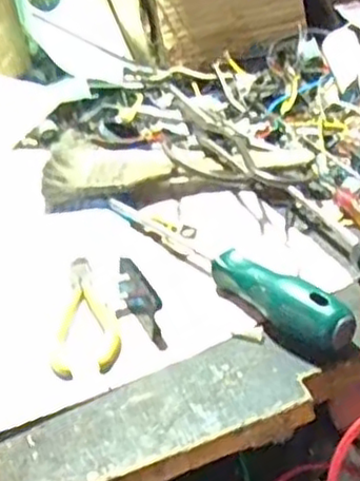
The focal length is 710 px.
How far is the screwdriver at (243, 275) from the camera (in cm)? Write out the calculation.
Edge pixels: (108, 205), (356, 330)
Real size across the line of sight ~ 16.7 cm
Size in pixels = sqrt((356 - 108)**2 + (330 - 205)**2) = 278 px
Distance = focal length * real size / size in pixels = 710 * 16.7 / 278 = 42.7 cm
